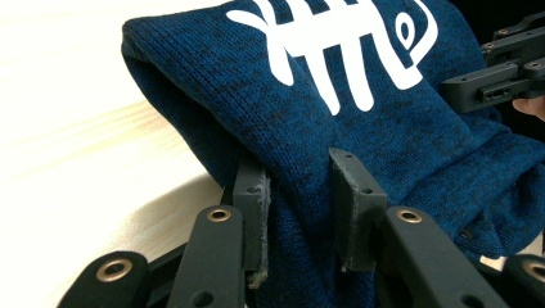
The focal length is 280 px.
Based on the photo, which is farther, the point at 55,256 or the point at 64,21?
the point at 64,21

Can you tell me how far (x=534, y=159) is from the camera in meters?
0.166

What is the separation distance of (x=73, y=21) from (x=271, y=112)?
212mm

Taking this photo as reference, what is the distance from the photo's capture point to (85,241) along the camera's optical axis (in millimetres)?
133

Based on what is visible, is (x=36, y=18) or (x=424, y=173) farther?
(x=36, y=18)

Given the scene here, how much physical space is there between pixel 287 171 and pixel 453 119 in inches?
5.21

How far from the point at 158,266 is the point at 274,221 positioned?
0.123ft

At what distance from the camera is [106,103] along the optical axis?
179 millimetres

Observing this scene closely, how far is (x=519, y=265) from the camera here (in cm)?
5.7

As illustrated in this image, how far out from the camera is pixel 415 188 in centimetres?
14.9

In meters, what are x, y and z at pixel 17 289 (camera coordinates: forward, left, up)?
(0.115, 0.106, -0.056)

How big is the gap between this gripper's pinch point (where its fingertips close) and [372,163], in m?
0.044

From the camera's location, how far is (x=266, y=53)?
0.091 meters

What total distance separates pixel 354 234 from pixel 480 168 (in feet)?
0.376

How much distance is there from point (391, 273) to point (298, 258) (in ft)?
0.095

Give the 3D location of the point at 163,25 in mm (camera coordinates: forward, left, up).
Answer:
(82, 32, 38)

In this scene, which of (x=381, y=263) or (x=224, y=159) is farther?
(x=224, y=159)

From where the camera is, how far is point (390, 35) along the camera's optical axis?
0.147 meters

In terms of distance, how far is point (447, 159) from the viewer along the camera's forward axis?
0.153 m

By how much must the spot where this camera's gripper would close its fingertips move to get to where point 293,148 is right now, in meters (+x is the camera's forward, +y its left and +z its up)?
(-0.026, 0.003, 0.009)

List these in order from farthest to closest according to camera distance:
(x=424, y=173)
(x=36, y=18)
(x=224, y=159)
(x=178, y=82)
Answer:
(x=36, y=18), (x=424, y=173), (x=224, y=159), (x=178, y=82)

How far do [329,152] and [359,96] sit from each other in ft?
0.163

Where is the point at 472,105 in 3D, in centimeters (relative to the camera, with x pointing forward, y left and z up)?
(17.9, -12.9, 3.1)

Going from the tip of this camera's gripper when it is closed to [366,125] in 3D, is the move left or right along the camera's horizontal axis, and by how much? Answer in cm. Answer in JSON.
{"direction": "right", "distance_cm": 3.7}

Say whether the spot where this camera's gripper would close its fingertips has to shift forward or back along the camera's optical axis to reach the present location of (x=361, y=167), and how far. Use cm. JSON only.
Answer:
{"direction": "back", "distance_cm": 2.8}

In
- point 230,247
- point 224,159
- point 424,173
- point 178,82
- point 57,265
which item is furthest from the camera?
point 424,173

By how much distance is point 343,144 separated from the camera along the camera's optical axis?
0.413 feet
